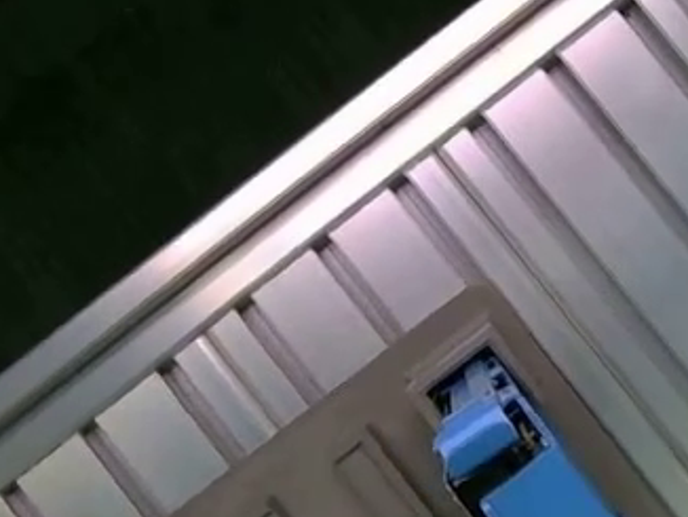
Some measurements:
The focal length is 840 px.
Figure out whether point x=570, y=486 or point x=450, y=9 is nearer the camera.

point x=570, y=486

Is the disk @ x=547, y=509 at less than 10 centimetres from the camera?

no

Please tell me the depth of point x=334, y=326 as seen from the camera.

Roughly 34.2 centimetres from the viewpoint.

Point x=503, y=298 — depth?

Close to 32.8 centimetres.

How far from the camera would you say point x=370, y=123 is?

34.0 centimetres or so.

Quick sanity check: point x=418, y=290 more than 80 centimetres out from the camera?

no

